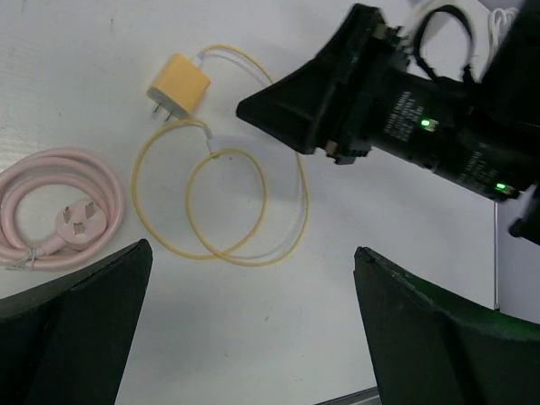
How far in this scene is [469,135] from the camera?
218 millimetres

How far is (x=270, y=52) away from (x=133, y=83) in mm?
169

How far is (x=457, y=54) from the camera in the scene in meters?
0.66

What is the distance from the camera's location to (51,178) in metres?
0.28

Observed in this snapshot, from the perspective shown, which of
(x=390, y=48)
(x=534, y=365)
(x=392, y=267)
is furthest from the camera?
(x=390, y=48)

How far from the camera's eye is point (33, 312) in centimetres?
7.7

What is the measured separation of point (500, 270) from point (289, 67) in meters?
0.63

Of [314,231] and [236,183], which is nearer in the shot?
[236,183]

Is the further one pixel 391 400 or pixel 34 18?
pixel 34 18

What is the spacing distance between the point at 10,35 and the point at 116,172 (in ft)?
0.42

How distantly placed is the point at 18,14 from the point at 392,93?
292 mm

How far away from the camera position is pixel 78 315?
0.303ft

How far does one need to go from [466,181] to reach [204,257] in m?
0.24

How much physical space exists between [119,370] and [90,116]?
0.25 meters

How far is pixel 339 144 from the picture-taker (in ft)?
0.82

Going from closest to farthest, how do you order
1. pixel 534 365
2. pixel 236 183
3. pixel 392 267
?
pixel 534 365, pixel 392 267, pixel 236 183

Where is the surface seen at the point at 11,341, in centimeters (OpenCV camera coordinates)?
(-5.1, 2.7, 6.8)

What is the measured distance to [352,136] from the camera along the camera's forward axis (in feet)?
0.81

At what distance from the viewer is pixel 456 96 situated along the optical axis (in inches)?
8.80

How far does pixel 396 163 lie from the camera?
1.763 feet

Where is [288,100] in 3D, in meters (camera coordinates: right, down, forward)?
(0.014, -0.076, 0.267)

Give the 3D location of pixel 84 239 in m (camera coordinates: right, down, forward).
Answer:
(-0.145, 0.029, 0.276)

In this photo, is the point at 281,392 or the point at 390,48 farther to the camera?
the point at 281,392
